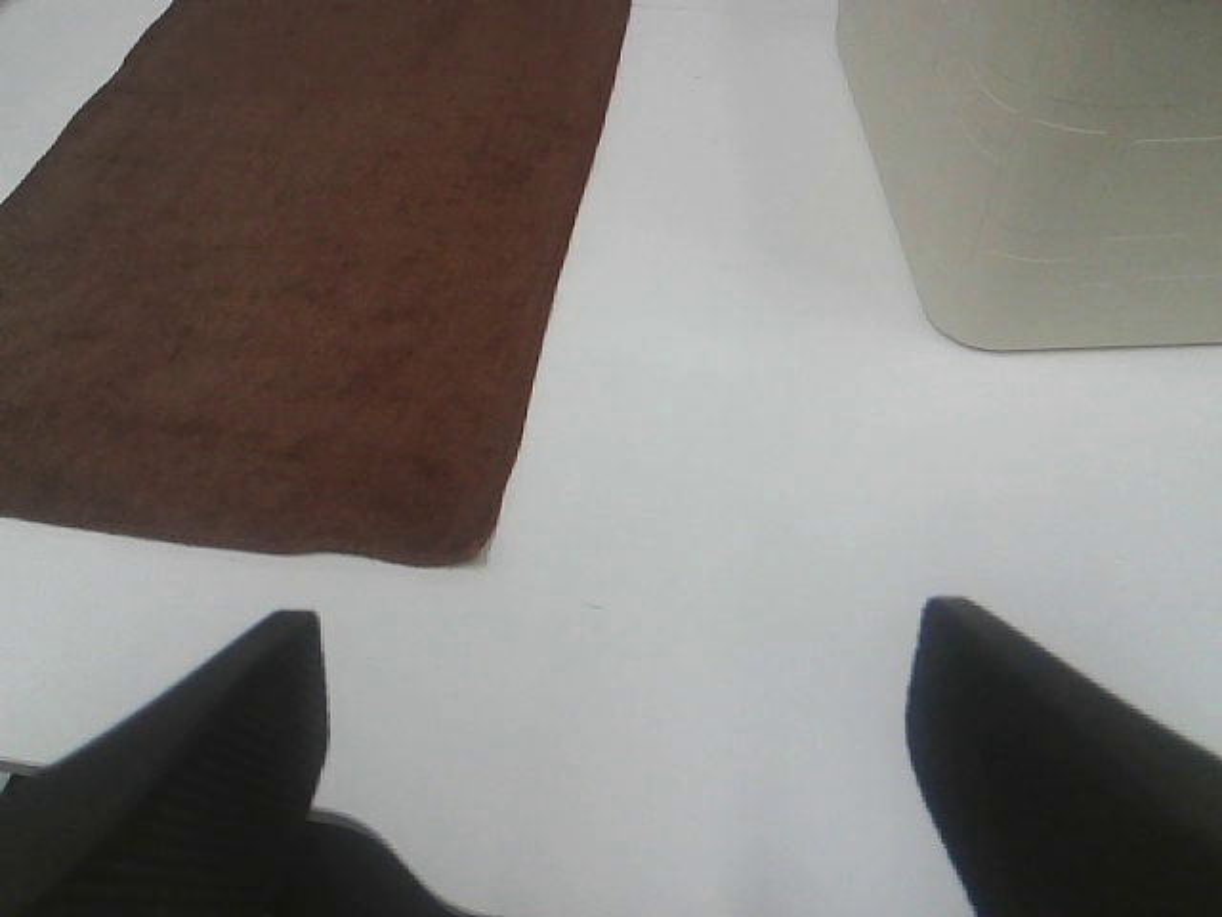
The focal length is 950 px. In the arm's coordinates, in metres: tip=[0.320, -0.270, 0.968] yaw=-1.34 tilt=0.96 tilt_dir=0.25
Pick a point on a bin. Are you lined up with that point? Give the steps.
Bin: pixel (1030, 170)
Where the gripper would land if it went straight down: below the image
Offset right in the image ≈ 0.165 m
Offset up in the image ≈ 0.250 m
Image right, in the arm's axes = (cos(yaw), sin(yaw)) = (cos(-1.34), sin(-1.34)) = (0.229, -0.973)
Image up, in the arm's axes = (-sin(yaw), cos(yaw)) = (0.973, 0.229)
Move = offset right × image right + offset up × image up = 0.165 × (0.229, -0.973) + 0.250 × (0.973, 0.229) = (0.281, -0.103) m
Target = tip + move = (0.320, -0.270) + (0.281, -0.103) = (0.601, -0.373) m
Length of the move = √(0.281² + (-0.103)²) = 0.299 m
Lined up (within 0.02 m)? 0.299 ≥ 0.02, so no
